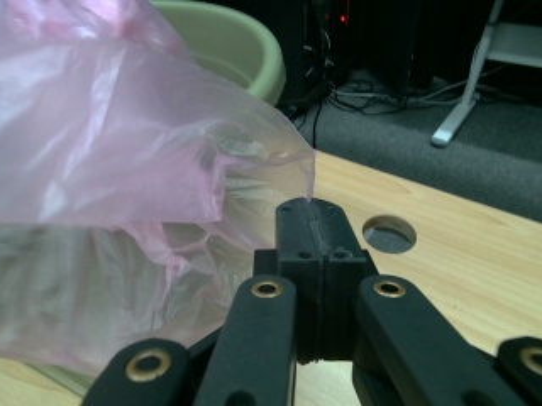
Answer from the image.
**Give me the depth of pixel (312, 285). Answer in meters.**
0.079m

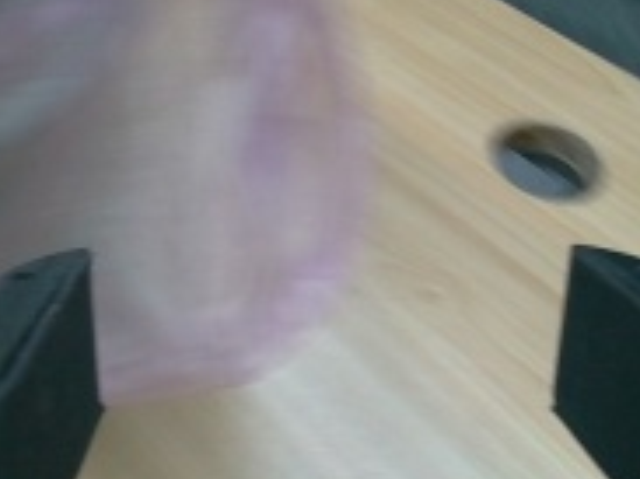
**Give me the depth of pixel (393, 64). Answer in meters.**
0.379m

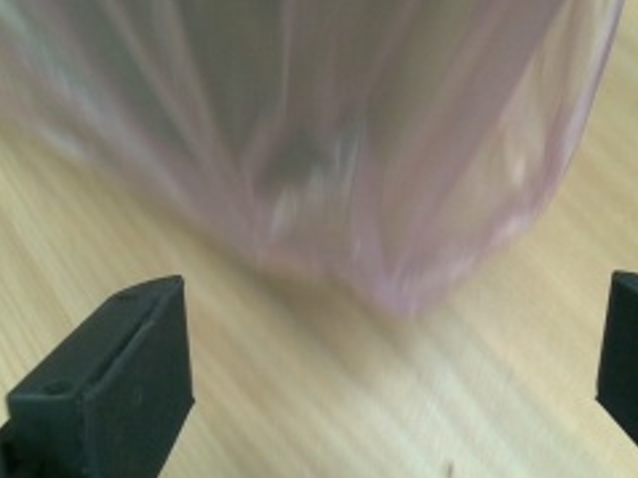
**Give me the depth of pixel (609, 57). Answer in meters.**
0.292m

